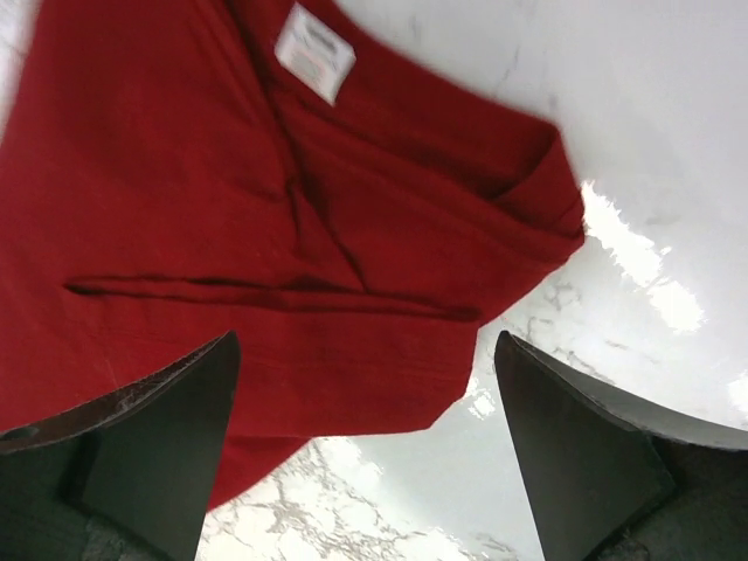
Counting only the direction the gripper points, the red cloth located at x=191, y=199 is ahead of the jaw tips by 0.069 m.
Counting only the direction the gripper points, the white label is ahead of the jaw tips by 0.090 m.
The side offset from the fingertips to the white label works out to 0.020 m left.
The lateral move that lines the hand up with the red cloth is 0.073 m left.
